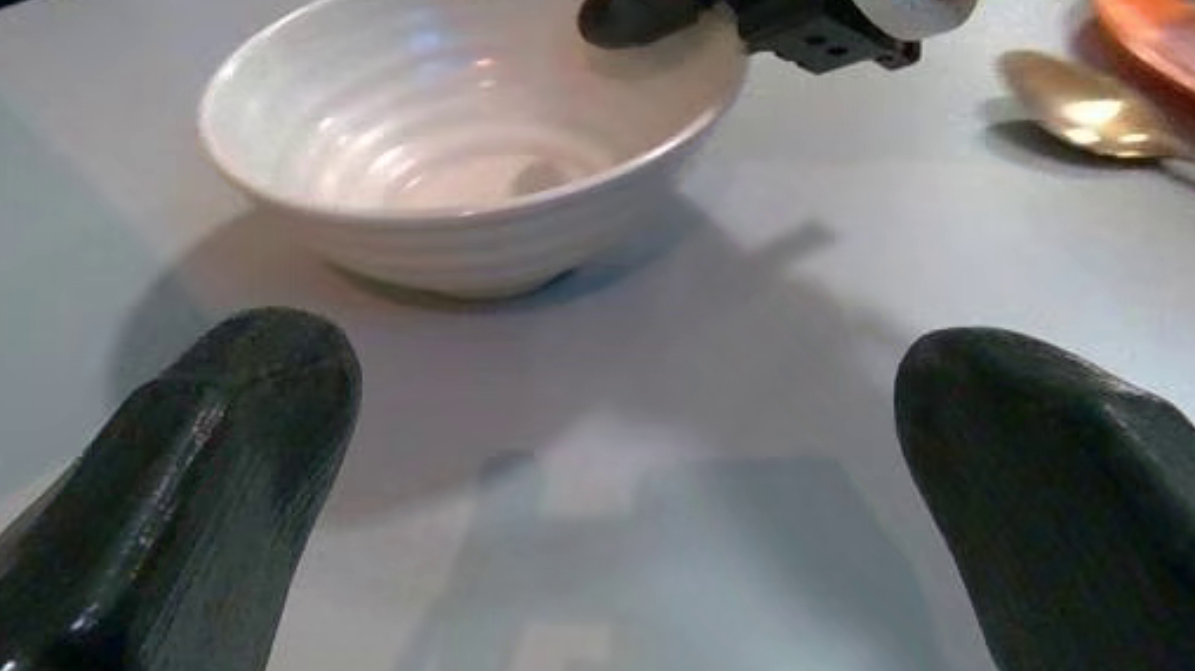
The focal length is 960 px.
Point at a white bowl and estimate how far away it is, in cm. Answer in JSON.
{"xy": [431, 125], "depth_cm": 33.7}
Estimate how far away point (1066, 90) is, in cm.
32.9
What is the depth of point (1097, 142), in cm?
31.4
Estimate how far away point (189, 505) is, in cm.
6.5
